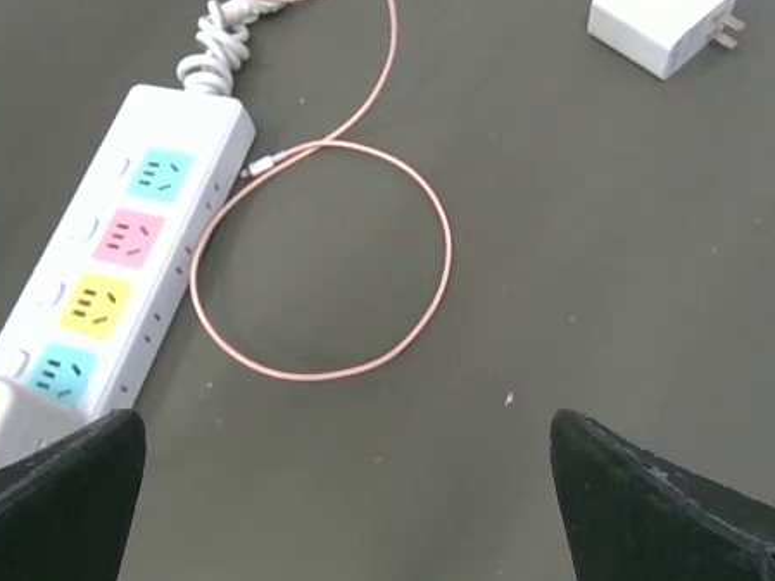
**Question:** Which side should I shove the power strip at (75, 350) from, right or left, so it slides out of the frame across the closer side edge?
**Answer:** Right.

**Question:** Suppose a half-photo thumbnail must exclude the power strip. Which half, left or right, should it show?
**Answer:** Right.

